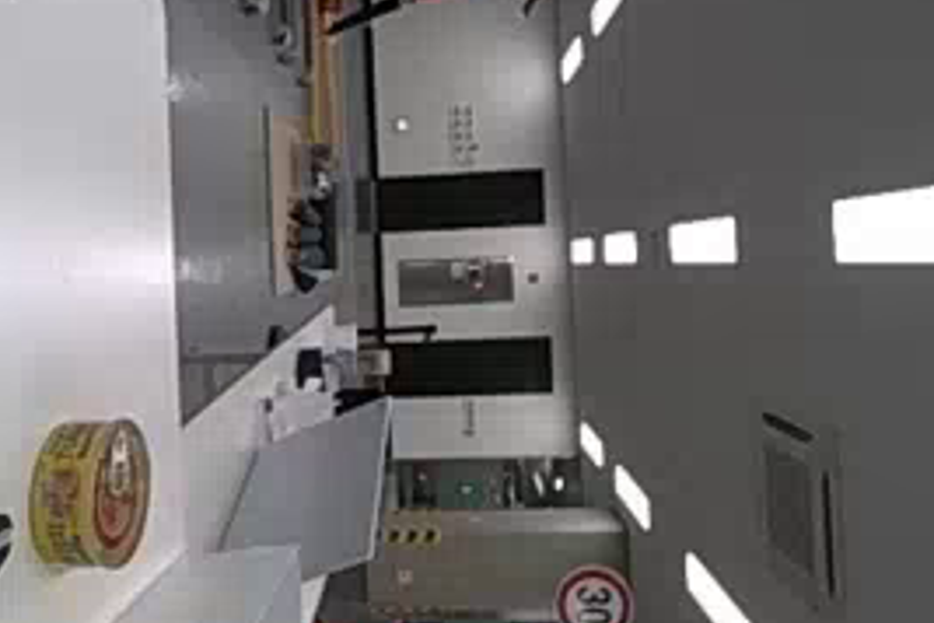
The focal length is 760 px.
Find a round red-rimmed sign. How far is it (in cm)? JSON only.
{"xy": [596, 593], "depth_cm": 445.9}
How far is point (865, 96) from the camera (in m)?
3.120
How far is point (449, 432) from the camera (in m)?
10.704
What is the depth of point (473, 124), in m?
10.404
